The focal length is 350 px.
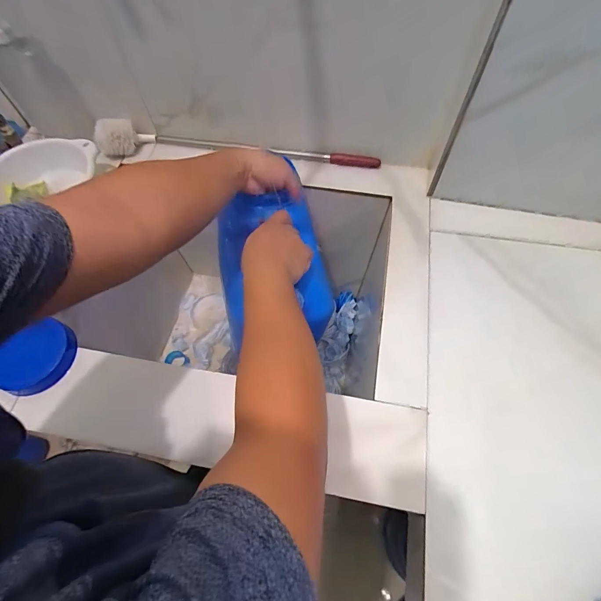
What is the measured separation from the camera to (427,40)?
1.786ft

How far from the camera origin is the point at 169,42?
603mm

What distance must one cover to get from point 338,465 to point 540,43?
58.9 centimetres

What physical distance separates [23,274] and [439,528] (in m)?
0.528

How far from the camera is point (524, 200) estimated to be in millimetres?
629

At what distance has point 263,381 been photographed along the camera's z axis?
313 mm

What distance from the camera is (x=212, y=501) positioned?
21.7 centimetres

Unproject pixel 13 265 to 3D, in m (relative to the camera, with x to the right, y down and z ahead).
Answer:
(-0.206, -0.025, 0.249)

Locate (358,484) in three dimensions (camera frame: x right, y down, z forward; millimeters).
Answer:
(76, 243, 457)

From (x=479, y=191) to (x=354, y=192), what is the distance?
0.747 ft

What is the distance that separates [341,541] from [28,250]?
1288 mm

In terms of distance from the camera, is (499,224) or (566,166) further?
(499,224)

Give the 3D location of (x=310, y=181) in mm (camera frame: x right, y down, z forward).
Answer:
(21, -239, 696)

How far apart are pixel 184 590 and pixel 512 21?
605 millimetres

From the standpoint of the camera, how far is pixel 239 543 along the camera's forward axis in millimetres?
192

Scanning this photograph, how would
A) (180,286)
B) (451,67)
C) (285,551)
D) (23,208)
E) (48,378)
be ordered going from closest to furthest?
(285,551), (23,208), (48,378), (451,67), (180,286)

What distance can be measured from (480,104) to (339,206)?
31.0 centimetres

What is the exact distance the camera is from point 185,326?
3.311ft

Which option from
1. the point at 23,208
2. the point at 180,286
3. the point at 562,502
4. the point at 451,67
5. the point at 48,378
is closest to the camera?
the point at 23,208

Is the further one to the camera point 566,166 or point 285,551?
point 566,166

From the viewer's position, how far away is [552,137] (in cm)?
53.1

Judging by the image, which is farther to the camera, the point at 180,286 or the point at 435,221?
the point at 180,286

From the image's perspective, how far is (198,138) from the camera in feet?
2.506
